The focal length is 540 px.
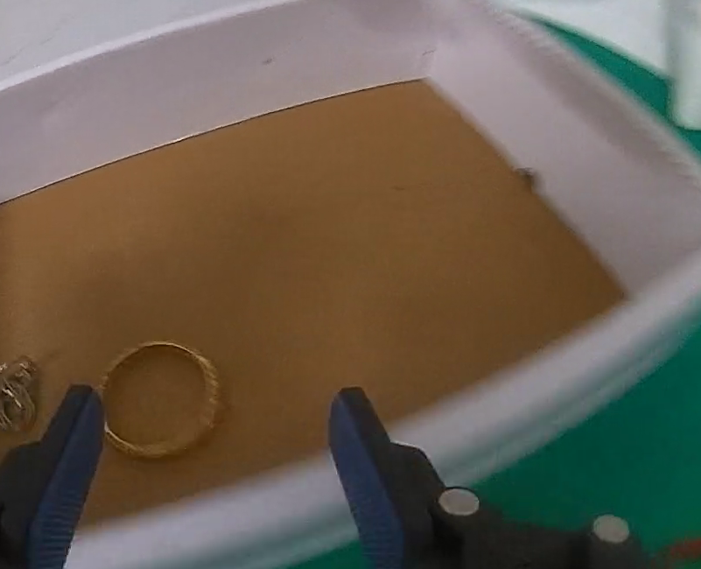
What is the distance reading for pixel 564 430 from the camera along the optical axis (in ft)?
0.876

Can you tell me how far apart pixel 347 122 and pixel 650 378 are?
286mm

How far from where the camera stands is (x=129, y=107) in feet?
1.117

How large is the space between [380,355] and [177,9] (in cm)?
50.5

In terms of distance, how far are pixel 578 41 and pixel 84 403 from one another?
58.8cm

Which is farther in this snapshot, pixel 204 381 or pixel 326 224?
pixel 326 224

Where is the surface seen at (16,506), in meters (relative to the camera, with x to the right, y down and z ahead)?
(-0.051, 0.038, 0.069)

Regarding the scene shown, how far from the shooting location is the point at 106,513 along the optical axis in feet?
0.732

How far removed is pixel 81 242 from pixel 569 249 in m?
0.325

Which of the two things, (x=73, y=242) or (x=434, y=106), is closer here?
(x=73, y=242)

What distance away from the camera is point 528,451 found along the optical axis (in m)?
0.260

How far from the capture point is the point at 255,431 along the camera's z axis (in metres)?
0.257

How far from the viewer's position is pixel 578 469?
254 millimetres

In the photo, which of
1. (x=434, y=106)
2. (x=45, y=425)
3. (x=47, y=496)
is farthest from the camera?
(x=434, y=106)

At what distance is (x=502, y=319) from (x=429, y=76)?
244 millimetres

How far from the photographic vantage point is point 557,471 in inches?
9.99

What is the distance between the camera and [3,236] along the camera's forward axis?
1.045ft

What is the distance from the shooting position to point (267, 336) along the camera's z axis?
0.289 metres

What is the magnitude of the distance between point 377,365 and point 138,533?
0.547 ft

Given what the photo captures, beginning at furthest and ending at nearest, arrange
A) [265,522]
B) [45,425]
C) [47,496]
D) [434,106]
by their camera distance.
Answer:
[434,106] → [45,425] → [265,522] → [47,496]

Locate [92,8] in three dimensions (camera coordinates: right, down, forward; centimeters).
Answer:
(-32.2, -36.6, 57.5)

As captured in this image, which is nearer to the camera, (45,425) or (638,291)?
(45,425)

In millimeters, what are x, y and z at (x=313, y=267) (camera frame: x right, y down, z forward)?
(-22, -10, 319)
